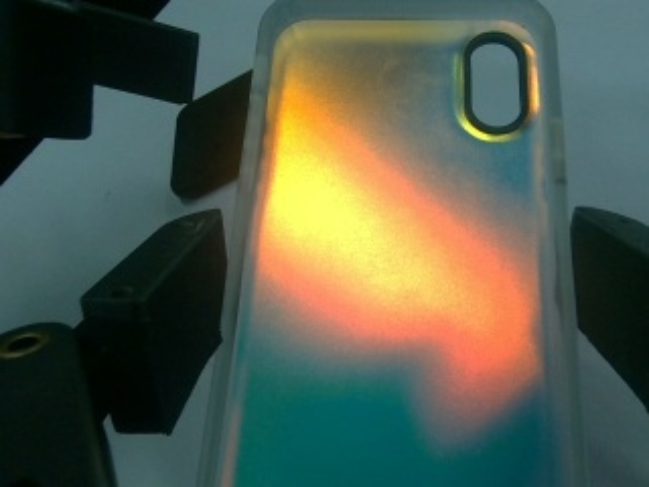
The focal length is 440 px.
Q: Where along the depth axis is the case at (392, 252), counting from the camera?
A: Close to 0.084 metres.
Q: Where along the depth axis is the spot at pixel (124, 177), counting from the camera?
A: Close to 0.313 metres.
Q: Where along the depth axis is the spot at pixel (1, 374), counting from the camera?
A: Close to 0.062 metres.
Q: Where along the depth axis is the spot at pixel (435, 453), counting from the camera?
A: Close to 0.072 metres.
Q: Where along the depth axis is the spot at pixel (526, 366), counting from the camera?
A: Close to 0.075 metres.
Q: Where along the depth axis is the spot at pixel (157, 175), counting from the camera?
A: Close to 0.294 metres.
